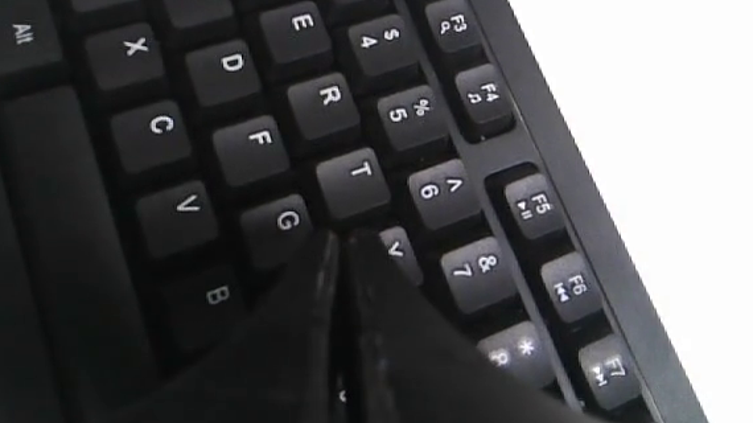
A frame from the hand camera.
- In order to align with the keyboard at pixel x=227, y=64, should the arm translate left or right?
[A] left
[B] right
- A
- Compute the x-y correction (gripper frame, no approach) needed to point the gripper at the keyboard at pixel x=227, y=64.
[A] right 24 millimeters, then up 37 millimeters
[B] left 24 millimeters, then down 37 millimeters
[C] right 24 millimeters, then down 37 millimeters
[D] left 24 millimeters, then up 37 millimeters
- D
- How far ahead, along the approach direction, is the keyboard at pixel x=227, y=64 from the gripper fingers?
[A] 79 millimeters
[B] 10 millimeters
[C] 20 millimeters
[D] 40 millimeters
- D
